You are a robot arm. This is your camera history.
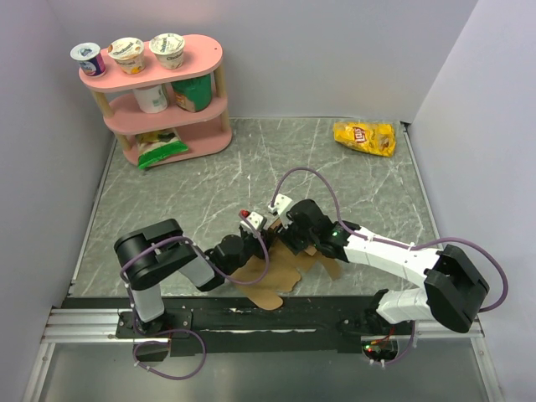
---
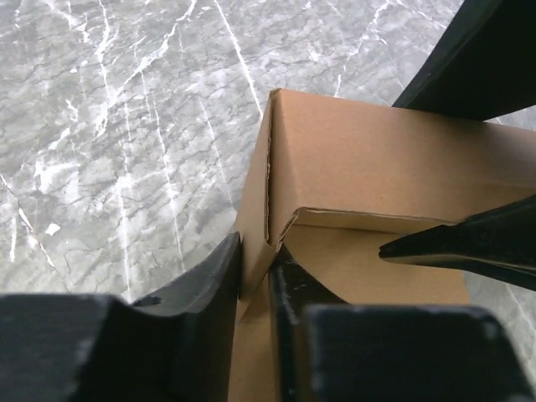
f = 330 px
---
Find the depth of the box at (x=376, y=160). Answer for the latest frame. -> 99 millimeters
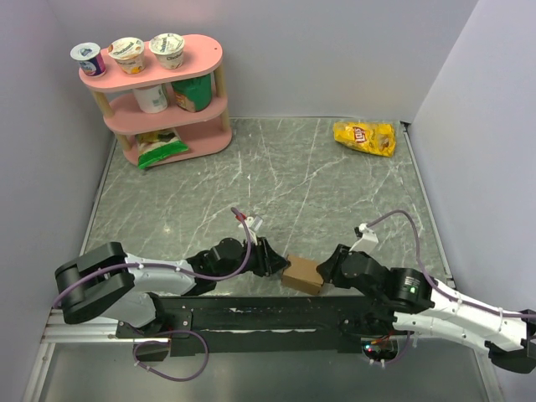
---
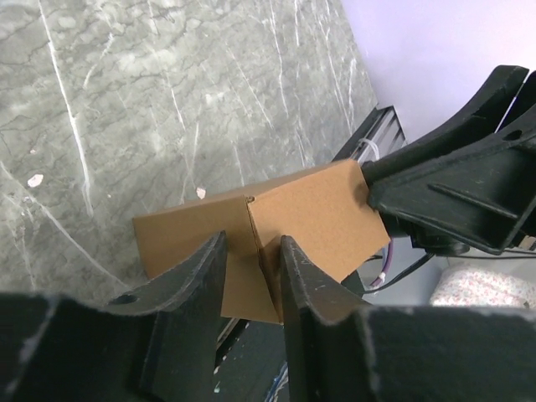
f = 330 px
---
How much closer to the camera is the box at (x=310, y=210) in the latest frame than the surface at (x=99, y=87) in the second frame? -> 54 millimeters
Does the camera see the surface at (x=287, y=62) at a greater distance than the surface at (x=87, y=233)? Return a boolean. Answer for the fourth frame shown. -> true
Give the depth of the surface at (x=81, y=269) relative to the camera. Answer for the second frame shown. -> 169 millimeters
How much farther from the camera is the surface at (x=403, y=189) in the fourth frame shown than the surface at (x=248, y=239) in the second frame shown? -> 60 millimeters
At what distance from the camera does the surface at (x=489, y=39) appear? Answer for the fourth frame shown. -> 480 millimeters
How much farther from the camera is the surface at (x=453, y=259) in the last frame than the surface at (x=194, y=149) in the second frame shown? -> 466 millimeters
